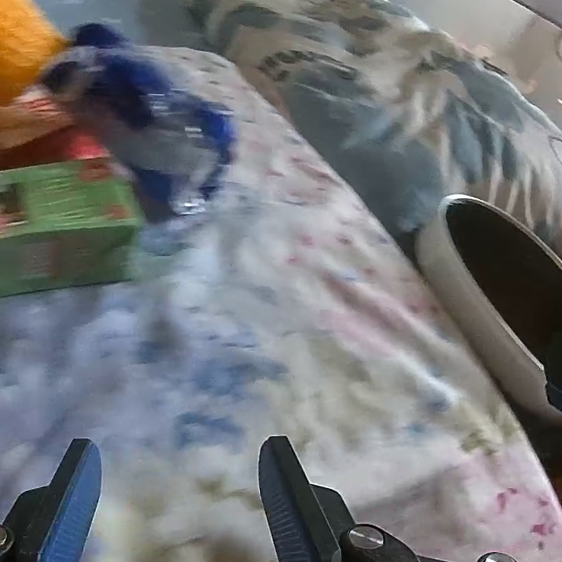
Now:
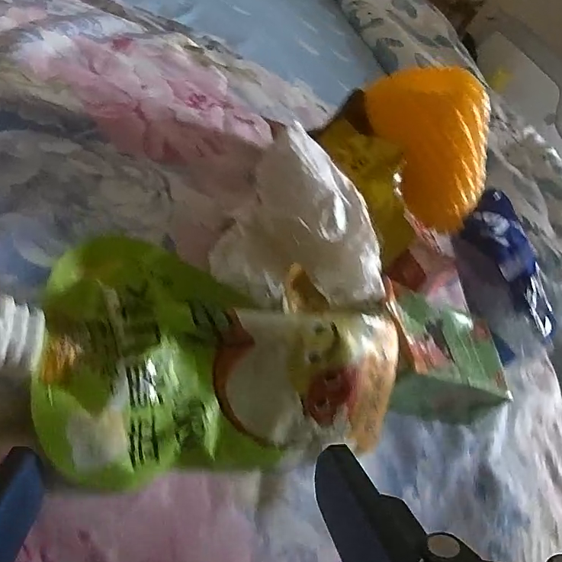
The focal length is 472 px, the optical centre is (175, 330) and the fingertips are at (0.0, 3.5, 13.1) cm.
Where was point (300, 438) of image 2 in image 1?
out of view
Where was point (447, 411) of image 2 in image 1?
[67, 274]
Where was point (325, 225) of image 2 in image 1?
out of view
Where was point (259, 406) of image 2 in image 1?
out of view
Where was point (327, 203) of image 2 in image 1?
out of view
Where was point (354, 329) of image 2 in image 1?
out of view
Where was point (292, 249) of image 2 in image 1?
out of view
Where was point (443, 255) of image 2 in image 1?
[60, 122]
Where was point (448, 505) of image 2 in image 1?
[78, 384]
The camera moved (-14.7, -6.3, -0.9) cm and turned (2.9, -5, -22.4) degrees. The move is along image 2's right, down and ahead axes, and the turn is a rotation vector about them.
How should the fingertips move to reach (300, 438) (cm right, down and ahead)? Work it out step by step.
Match in image 1: out of view, so can't triangulate
Estimated depth: about 14.4 cm
Right of the camera: about 4.0 cm
Down from the camera: about 3.4 cm
Offset = (right, down, depth) - fingertips = (4.0, 3.4, 14.4) - (0.0, 3.5, 13.1) = (4.0, -0.1, 1.3) cm
If I closed now, would that point be between the fingertips? maybe
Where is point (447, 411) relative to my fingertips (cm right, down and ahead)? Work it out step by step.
Match in image 1: (67, 274)
Lens distortion: too large to triangulate
Estimated depth: about 19.1 cm
Right of the camera: about 12.7 cm
Down from the camera: about 3.8 cm
Offset = (right, down, depth) - fingertips = (12.7, 3.8, 19.1) - (0.0, 3.5, 13.1) = (12.7, 0.3, 6.0) cm
If I closed now, would that point be between the fingertips? no
